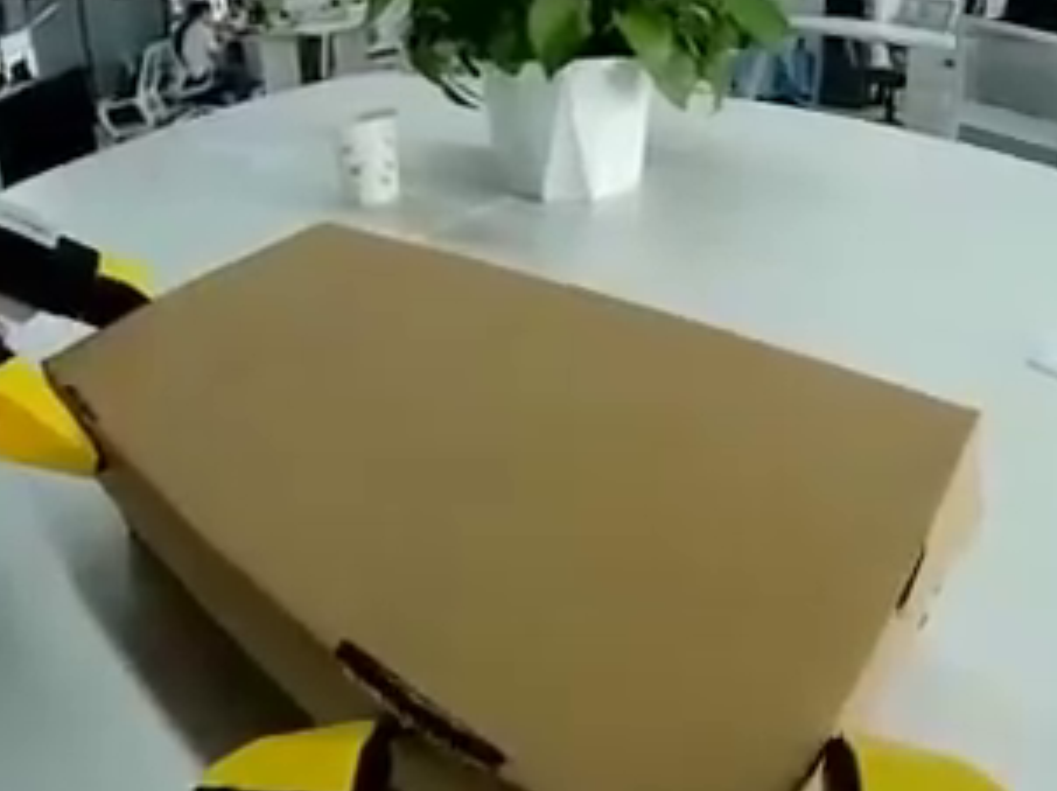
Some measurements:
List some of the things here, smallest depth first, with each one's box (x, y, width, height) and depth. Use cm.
1. white cup: [336, 108, 63, 98]; 62.5 cm
2. white office chair: [98, 38, 94, 106]; 435.2 cm

